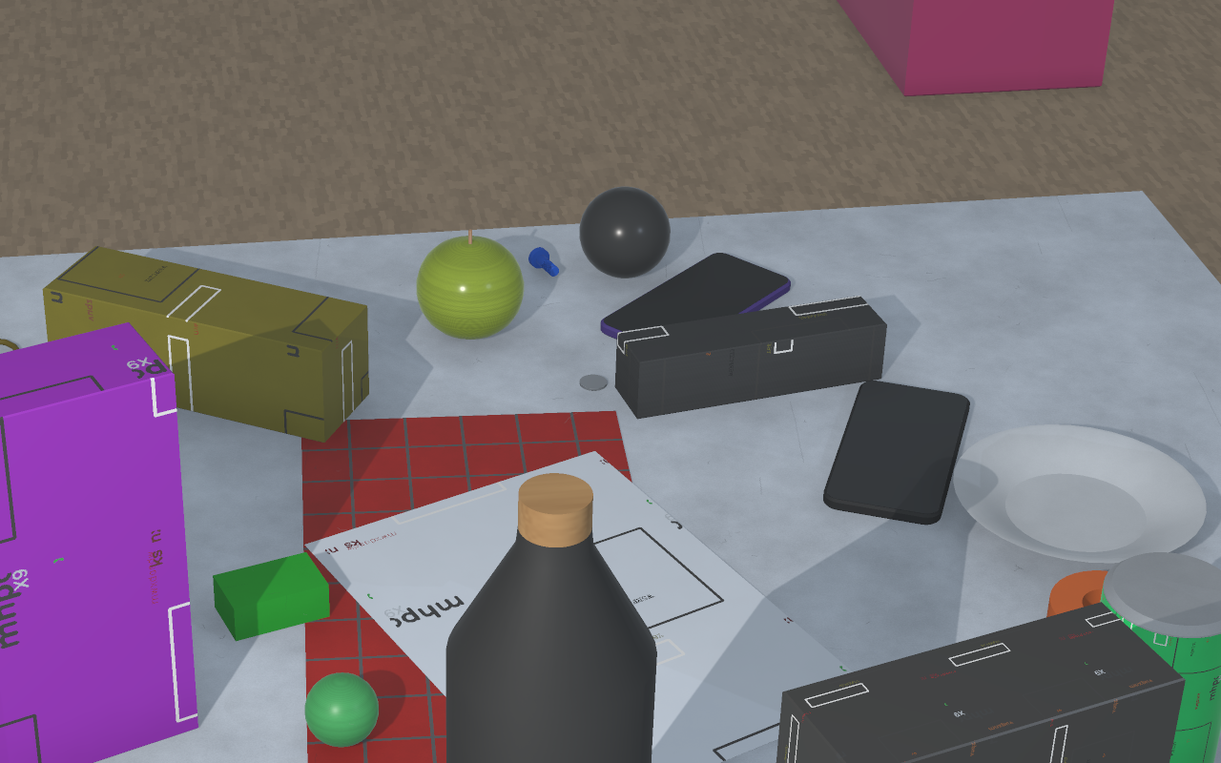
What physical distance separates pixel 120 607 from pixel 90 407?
123mm

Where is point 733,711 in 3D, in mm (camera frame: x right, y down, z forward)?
(68, 183, 1353)

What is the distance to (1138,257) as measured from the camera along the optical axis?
184.0cm

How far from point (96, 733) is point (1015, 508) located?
0.59 meters

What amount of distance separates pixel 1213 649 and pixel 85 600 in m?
0.58

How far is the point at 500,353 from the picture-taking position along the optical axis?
1684 mm

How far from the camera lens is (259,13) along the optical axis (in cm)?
455.1

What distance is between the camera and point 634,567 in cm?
146.7

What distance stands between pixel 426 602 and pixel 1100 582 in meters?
0.40

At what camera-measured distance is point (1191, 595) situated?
4.181ft

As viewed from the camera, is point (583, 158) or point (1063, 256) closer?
point (1063, 256)

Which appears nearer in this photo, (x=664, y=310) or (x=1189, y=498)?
(x=1189, y=498)

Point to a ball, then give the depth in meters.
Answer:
(625, 232), 1.741 meters

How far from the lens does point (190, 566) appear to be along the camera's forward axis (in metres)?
1.46

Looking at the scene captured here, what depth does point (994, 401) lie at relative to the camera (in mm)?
1651

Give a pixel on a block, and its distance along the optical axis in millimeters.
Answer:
[271, 596], 1392 millimeters

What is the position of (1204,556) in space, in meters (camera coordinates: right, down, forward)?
(0.366, 0.108, 1.500)

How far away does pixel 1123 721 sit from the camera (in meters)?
1.02

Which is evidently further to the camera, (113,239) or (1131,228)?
(113,239)
